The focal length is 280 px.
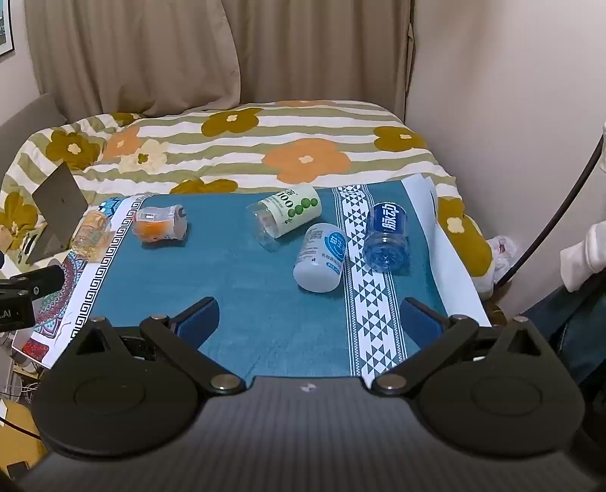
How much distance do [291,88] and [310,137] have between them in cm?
54.9

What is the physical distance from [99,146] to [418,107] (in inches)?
63.96

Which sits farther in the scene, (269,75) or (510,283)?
(269,75)

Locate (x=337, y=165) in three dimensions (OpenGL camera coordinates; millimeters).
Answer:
(98, 230, -906)

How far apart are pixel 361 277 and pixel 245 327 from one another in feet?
0.566

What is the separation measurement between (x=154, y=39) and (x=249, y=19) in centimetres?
50.4

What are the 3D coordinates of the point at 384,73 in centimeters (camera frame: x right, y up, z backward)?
(42.1, 88.1, -131.9)

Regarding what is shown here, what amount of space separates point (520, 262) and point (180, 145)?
4.020 feet

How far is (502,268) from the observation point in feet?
2.249

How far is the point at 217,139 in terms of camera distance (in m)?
1.051

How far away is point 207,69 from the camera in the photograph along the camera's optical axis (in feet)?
3.886

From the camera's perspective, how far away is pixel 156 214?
404mm

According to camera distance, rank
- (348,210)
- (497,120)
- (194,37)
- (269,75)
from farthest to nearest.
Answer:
(269,75)
(194,37)
(497,120)
(348,210)

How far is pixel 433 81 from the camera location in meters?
1.025

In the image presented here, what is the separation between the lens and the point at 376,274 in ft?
1.286

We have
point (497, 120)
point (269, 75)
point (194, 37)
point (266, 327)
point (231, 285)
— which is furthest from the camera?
point (269, 75)

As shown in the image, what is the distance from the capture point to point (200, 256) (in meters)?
0.418

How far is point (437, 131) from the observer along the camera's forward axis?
1088mm

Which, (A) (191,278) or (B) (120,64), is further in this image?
(B) (120,64)

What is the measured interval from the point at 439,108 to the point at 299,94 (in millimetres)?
743

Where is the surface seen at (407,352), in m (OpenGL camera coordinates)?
(0.122, -0.143, -0.307)

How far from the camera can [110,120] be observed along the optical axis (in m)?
1.232

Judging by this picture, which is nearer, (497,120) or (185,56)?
(497,120)
